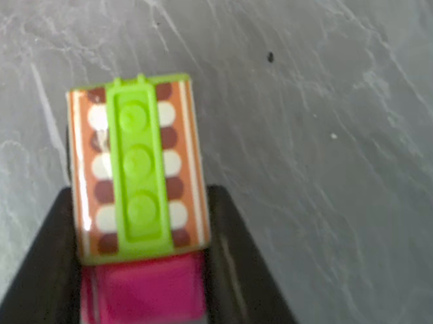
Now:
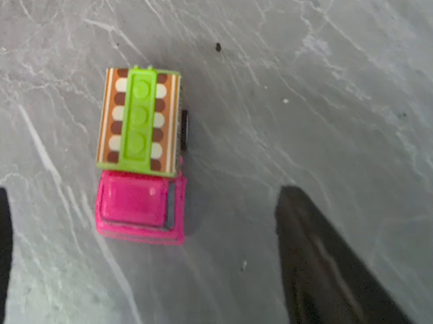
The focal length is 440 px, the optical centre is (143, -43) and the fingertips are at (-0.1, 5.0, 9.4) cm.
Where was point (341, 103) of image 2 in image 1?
[391, 153]
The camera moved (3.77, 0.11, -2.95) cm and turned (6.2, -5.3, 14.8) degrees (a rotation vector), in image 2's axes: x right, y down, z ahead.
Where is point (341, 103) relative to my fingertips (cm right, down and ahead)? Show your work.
Match in image 1: (391, 153)
Lens distortion: small
Without the rotation = (391, 153) rotated by (-6.2, 5.3, -14.8) degrees = (517, 142)
Shift in x = 517 - 341 = 176 px
Pixels from centre = 517 - 143 = 374 px
Depth = (focal length · move right - pixels from centre · move ahead) / shift = (440 · 3.77 - 374 · (-2.95)) / 176 = (1658.8 - (-1103.3)) / 176 = 2762.1 / 176 = 15.7 cm
Right of the camera ≈ 7.1 cm
Down from the camera ≈ 4.9 cm
From the fingertips = (right, down, depth) - fingertips = (7.1, 4.9, 15.7) - (-0.1, 5.0, 9.4) = (7.2, -0.1, 6.3) cm
Is that point where the fingertips would close? no
